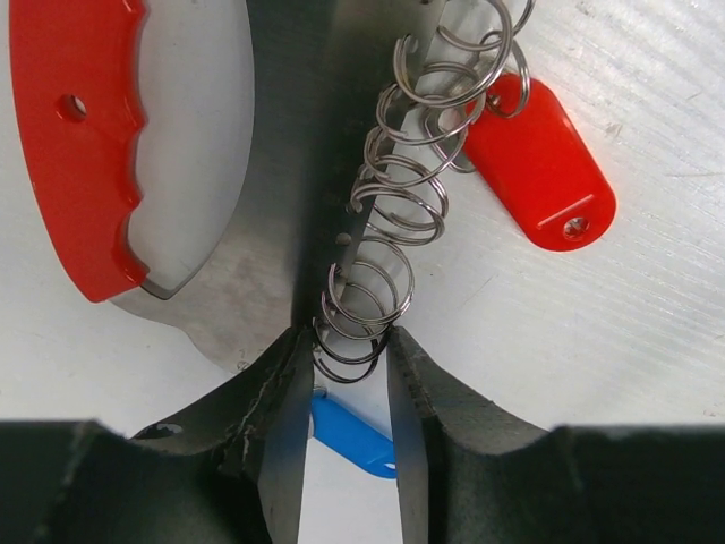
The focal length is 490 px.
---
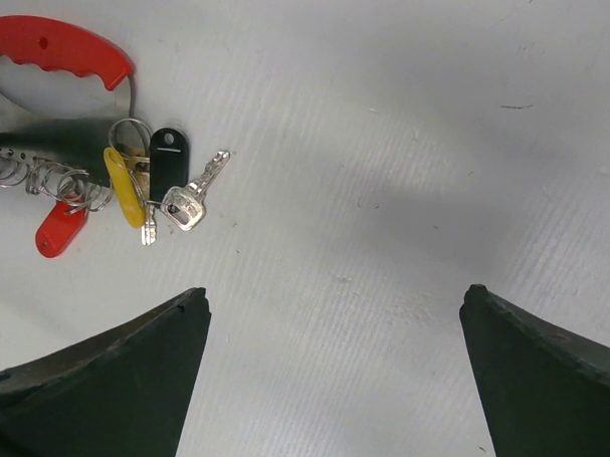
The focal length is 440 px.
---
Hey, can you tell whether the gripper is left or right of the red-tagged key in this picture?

right

